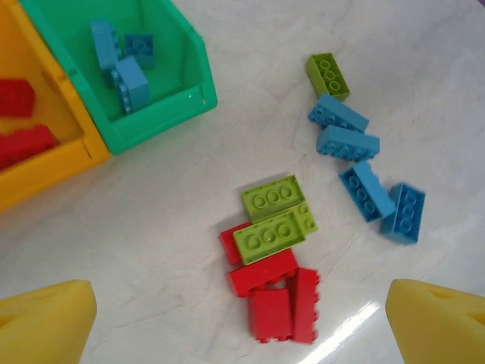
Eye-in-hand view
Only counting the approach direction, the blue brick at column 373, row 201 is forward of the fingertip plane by 205mm.
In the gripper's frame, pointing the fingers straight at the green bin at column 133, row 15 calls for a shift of 124mm to the left and 98mm up.
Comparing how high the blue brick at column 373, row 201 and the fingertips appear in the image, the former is higher.
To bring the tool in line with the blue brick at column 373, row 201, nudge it right.
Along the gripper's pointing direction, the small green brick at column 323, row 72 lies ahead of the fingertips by 331mm.
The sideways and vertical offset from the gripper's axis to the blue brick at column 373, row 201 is 143mm to the right and 83mm down.
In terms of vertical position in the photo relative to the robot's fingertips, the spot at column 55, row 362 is further down.
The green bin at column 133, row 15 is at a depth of 350mm.
